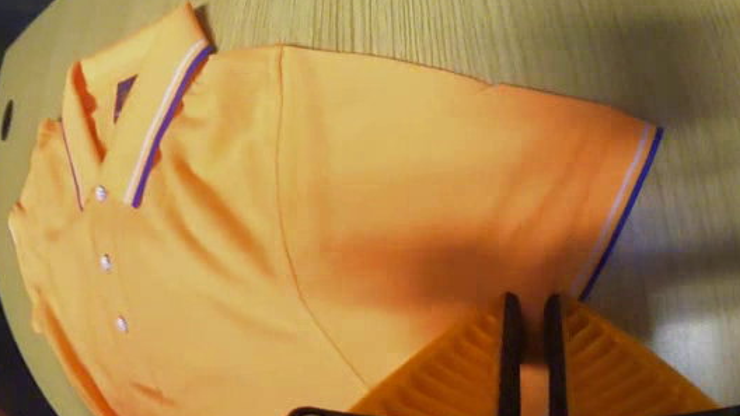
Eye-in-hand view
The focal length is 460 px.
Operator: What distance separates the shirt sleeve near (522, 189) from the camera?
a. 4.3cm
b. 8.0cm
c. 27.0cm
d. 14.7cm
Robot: d. 14.7cm
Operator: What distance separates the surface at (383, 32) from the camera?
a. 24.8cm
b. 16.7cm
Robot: b. 16.7cm
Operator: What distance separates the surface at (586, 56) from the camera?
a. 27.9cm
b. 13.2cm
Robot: b. 13.2cm
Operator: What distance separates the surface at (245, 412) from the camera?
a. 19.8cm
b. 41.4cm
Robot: a. 19.8cm
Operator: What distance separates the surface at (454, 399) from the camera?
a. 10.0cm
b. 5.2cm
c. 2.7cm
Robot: a. 10.0cm
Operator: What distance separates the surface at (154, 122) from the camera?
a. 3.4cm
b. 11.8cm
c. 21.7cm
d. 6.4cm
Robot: c. 21.7cm
